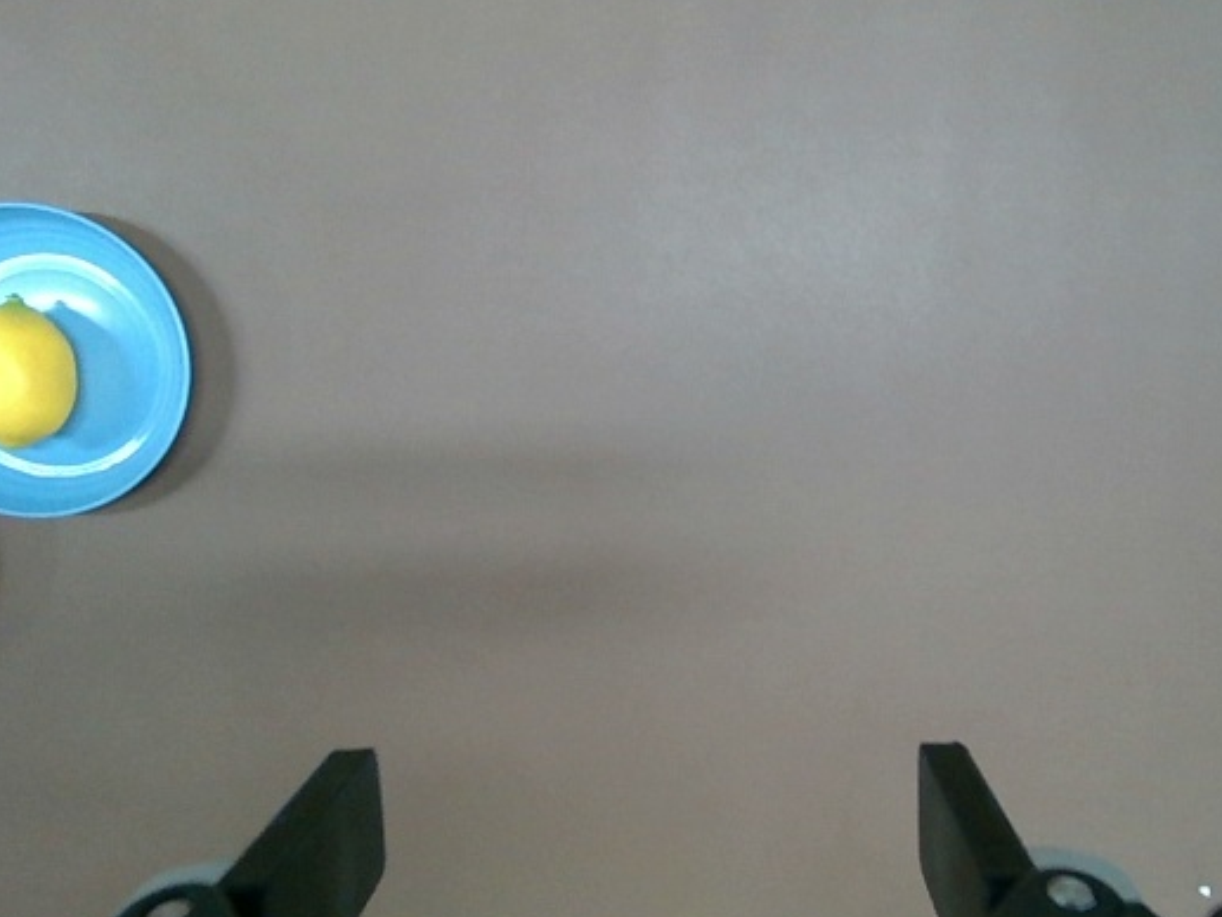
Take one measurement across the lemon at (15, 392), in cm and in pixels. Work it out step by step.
Real span ≈ 9.1 cm
Opposite edges: (15, 301), (15, 447)
Span in the image = 447 - 301 = 146 px
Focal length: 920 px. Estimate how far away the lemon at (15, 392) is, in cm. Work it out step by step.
Depth = focal length × real span / span in the image = 920 × 9.1 / 146 = 57.3 cm
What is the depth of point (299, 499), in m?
0.61
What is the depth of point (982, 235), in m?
0.61
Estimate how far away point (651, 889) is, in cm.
65.4
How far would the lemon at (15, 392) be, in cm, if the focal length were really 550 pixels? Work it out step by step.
Depth = focal length × real span / span in the image = 550 × 9.1 / 146 = 34.3 cm
